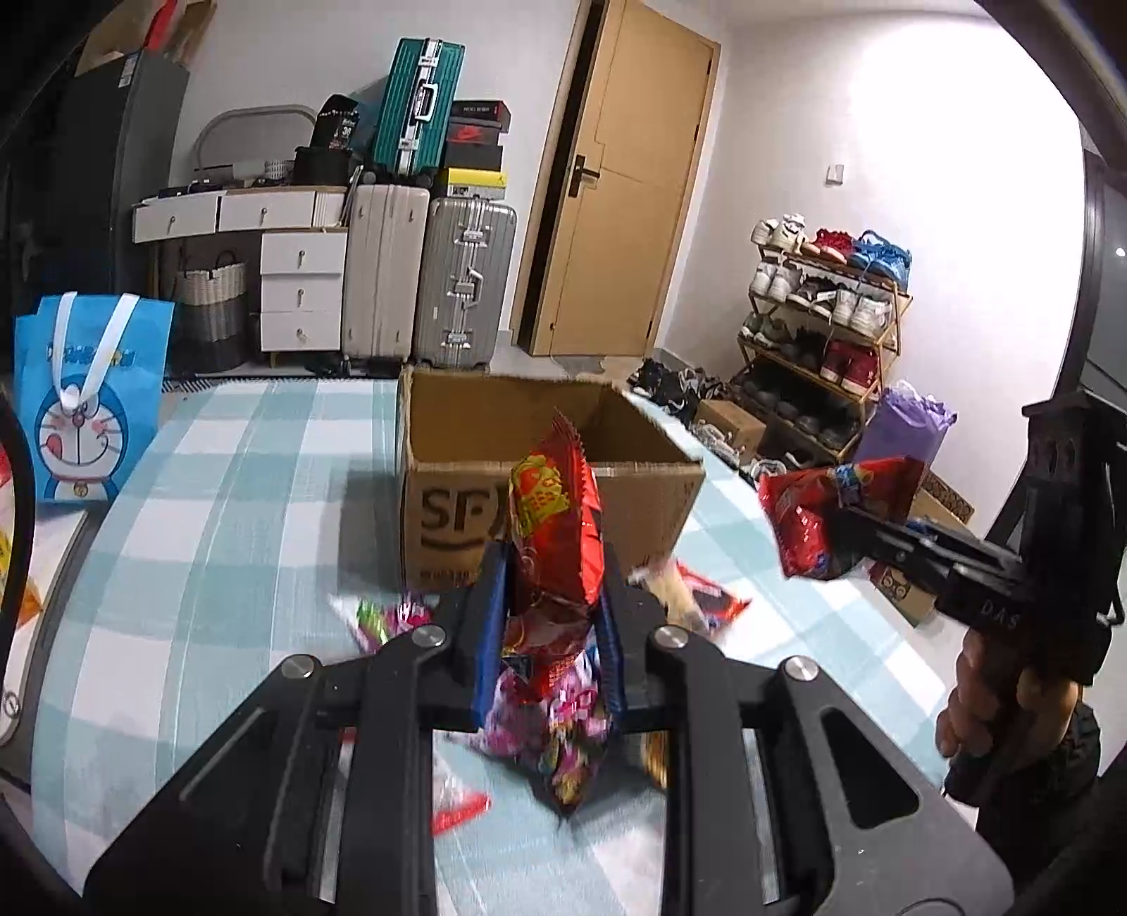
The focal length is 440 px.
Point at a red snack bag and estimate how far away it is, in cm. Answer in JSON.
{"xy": [553, 494], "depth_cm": 10.9}
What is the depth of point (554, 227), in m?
1.922
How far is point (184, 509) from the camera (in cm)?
27.6
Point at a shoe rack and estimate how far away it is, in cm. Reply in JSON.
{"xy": [858, 281], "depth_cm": 122.4}
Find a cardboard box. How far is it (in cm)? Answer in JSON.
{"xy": [730, 418], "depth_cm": 152.5}
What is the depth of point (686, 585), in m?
0.299
